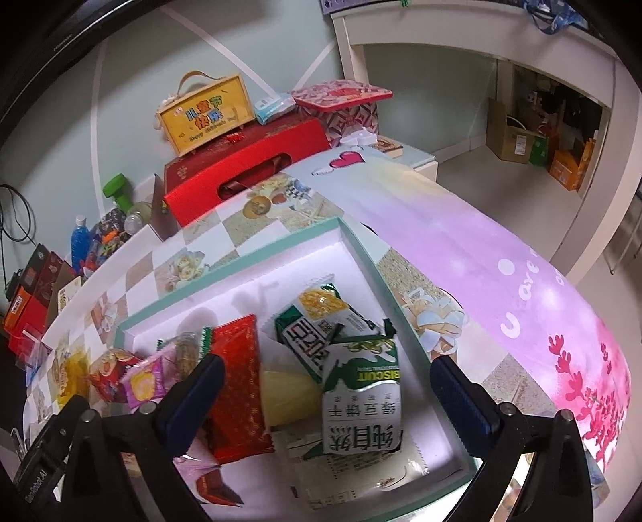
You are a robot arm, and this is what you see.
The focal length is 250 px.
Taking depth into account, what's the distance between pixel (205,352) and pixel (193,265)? 14.3 centimetres.
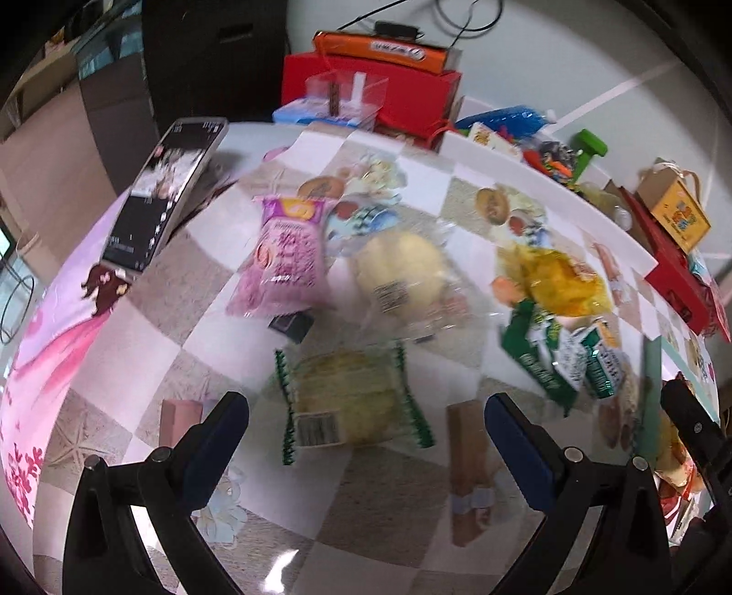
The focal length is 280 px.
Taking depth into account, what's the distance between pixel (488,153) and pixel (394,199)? 16.8 centimetres.
